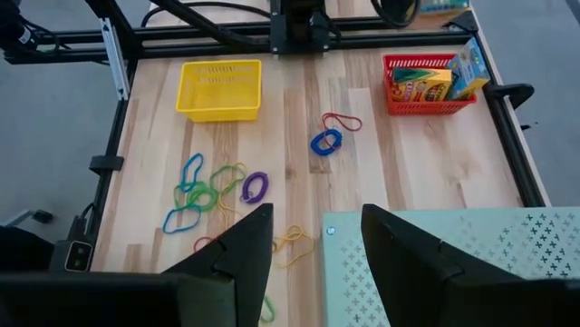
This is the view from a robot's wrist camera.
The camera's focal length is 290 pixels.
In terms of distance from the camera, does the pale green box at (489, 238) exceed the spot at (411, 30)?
no
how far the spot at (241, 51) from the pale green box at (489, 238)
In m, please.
~0.560 m
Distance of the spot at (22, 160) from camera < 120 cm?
no
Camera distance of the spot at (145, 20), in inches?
~26.8 in
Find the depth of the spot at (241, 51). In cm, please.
~63.8 cm
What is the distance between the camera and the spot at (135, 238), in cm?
~49.0 cm
